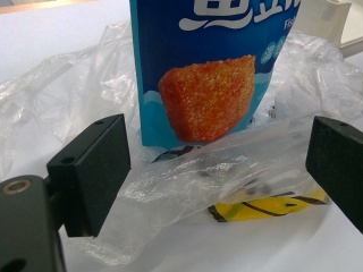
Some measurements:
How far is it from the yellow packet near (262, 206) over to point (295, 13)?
~150 millimeters.
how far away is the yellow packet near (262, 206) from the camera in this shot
~189 millimeters.
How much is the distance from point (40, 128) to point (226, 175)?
~184 millimeters.
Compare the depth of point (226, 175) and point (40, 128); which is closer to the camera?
Point (226, 175).
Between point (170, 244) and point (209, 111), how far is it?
~103 millimeters.
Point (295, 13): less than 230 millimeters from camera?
Yes.
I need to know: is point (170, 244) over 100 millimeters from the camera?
Yes.
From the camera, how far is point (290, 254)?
~184 millimeters.
